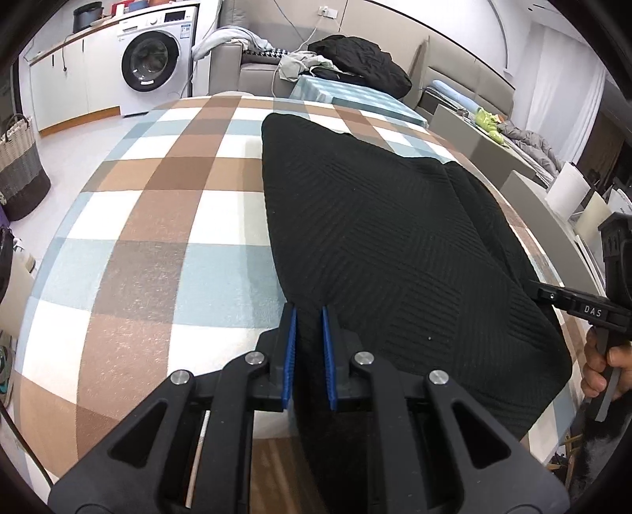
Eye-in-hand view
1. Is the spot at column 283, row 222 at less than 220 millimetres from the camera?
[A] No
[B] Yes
B
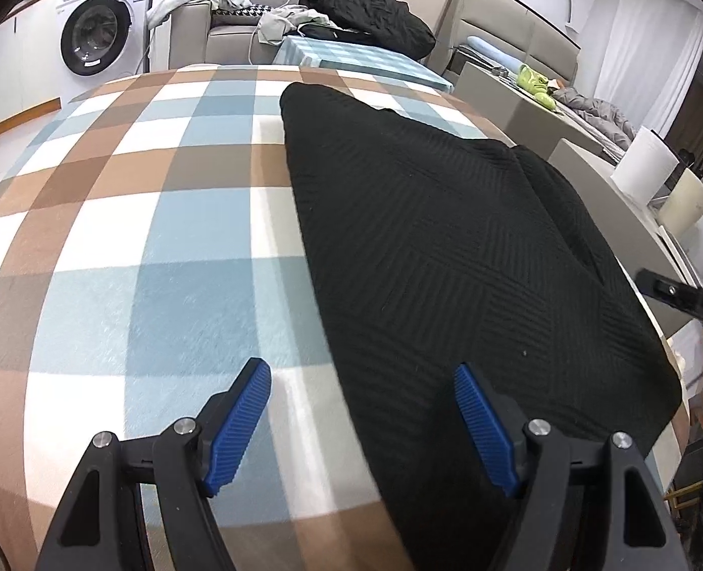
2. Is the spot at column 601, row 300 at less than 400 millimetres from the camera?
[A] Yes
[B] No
A
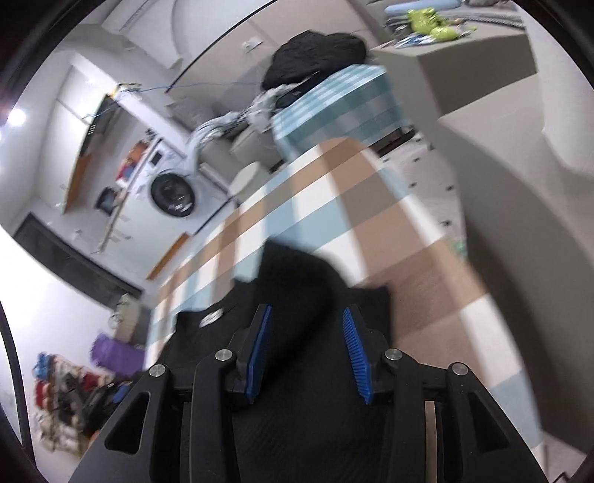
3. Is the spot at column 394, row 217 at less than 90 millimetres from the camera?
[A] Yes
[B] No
B
